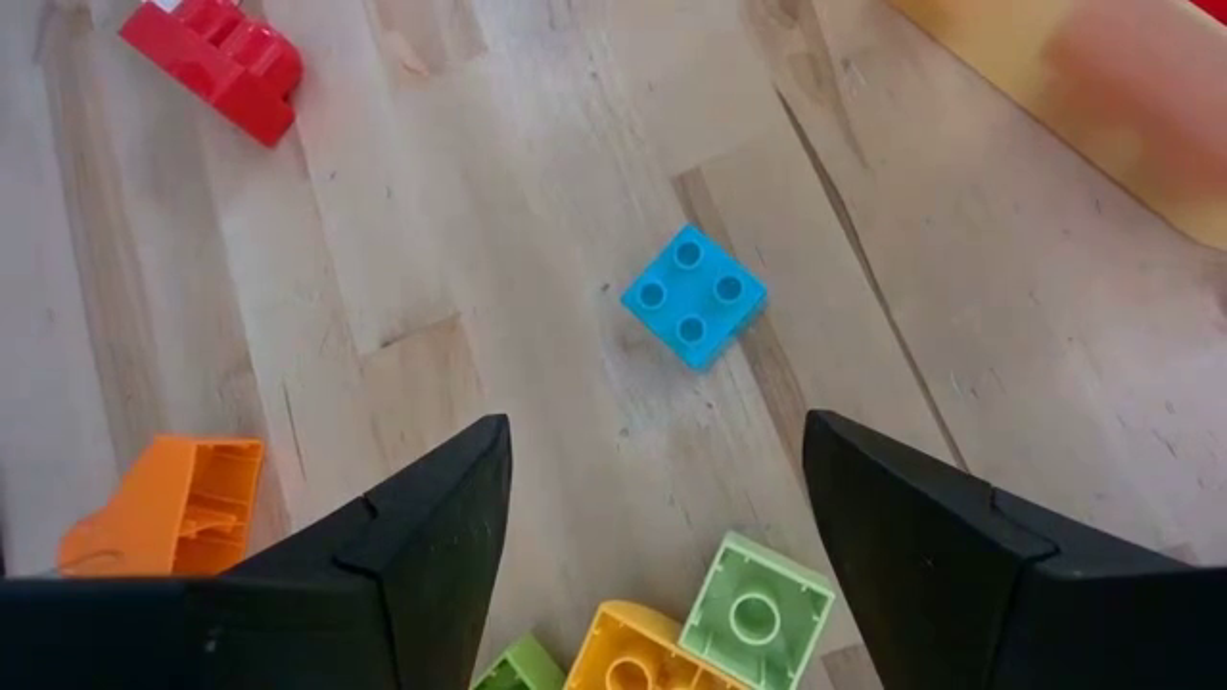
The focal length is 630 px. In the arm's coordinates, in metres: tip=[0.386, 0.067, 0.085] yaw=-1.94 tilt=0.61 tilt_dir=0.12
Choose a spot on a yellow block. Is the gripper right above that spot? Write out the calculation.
Yellow block: at (1109, 66)
Going straight down, the gripper lands at: (736, 448)
Error right in the picture ≈ 0.108 m
Error up in the picture ≈ 0.106 m
Picture right, in the arm's axes = (cos(yaw), sin(yaw)) = (cos(-1.94), sin(-1.94)) = (-0.361, -0.933)
Picture up, in the arm's axes = (-sin(yaw), cos(yaw)) = (0.933, -0.361)
Move = error right * picture right + error up * picture up = 0.108 * (-0.361, -0.933) + 0.106 * (0.933, -0.361) = (0.060, -0.139) m
New position = tip + move = (0.386, 0.067) + (0.060, -0.139) = (0.446, -0.072) m
Length of the move = sqrt(0.060^2 + (-0.139)^2) = 0.151 m
Lined up (within 0.02 m)? 0.151 >= 0.02, so no
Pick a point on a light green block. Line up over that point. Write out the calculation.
Light green block: at (760, 612)
Going straight down, the gripper lands at: (736, 448)
Error right in the picture ≈ 0.007 m
Error up in the picture ≈ -0.043 m
Picture right, in the arm's axes = (cos(yaw), sin(yaw)) = (cos(-1.94), sin(-1.94)) = (-0.361, -0.933)
Picture up, in the arm's axes = (-sin(yaw), cos(yaw)) = (0.933, -0.361)
Move = error right * picture right + error up * picture up = 0.007 * (-0.361, -0.933) + (-0.043) * (0.933, -0.361) = (-0.043, 0.009) m
New position = tip + move = (0.386, 0.067) + (-0.043, 0.009) = (0.343, 0.076) m
Length of the move = sqrt((-0.043)^2 + 0.009^2) = 0.044 m
Lined up to begin with (within 0.02 m)? 0.044 >= 0.02, so no
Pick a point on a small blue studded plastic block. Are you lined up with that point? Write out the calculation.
Small blue studded plastic block: at (696, 298)
Going straight down, the gripper lands at: (736, 448)
Error right in the picture ≈ -0.008 m
Error up in the picture ≈ 0.044 m
Picture right, in the arm's axes = (cos(yaw), sin(yaw)) = (cos(-1.94), sin(-1.94)) = (-0.361, -0.933)
Picture up, in the arm's axes = (-sin(yaw), cos(yaw)) = (0.933, -0.361)
Move = error right * picture right + error up * picture up = -0.008 * (-0.361, -0.933) + 0.044 * (0.933, -0.361) = (0.044, -0.008) m
New position = tip + move = (0.386, 0.067) + (0.044, -0.008) = (0.430, 0.059) m
Length of the move = sqrt(0.044^2 + (-0.008)^2) = 0.045 m
Lined up (within 0.02 m)? 0.045 >= 0.02, so no
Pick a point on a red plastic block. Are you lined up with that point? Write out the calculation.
Red plastic block: at (215, 48)
Going straight down, the gripper lands at: (736, 448)
Error right in the picture ≈ -0.190 m
Error up in the picture ≈ 0.152 m
Picture right, in the arm's axes = (cos(yaw), sin(yaw)) = (cos(-1.94), sin(-1.94)) = (-0.361, -0.933)
Picture up, in the arm's axes = (-sin(yaw), cos(yaw)) = (0.933, -0.361)
Move = error right * picture right + error up * picture up = -0.190 * (-0.361, -0.933) + 0.152 * (0.933, -0.361) = (0.210, 0.122) m
New position = tip + move = (0.386, 0.067) + (0.210, 0.122) = (0.596, 0.189) m
Length of the move = sqrt(0.210^2 + 0.122^2) = 0.243 m
Lined up (within 0.02 m)? 0.243 >= 0.02, so no
